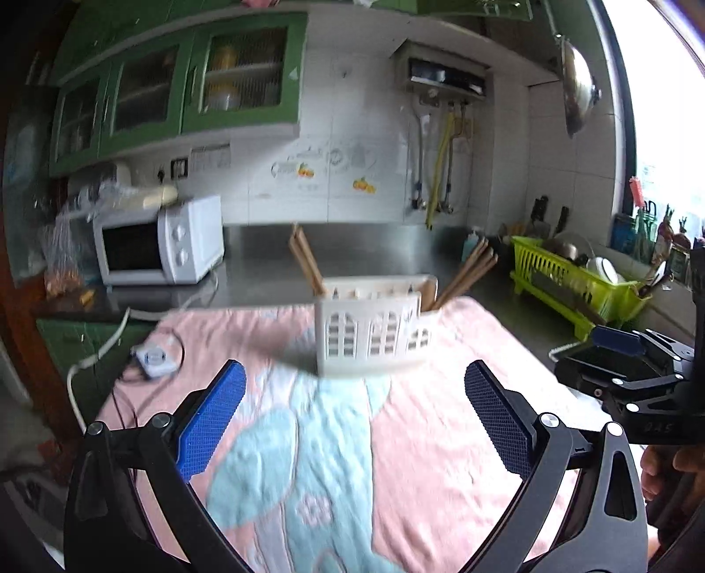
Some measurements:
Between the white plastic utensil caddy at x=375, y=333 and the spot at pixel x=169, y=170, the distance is 43 inches.
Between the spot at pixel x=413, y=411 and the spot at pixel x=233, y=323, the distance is 16 inches.
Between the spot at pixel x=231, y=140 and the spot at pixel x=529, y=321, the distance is 48 inches.
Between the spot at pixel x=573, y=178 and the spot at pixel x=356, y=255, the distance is 38 inches.
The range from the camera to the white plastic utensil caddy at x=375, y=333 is 15 inches.
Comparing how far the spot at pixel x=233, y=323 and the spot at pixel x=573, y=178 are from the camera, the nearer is the spot at pixel x=233, y=323.
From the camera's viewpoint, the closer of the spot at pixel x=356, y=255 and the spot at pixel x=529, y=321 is the spot at pixel x=529, y=321.
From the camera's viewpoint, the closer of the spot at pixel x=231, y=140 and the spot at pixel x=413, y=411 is the spot at pixel x=413, y=411.
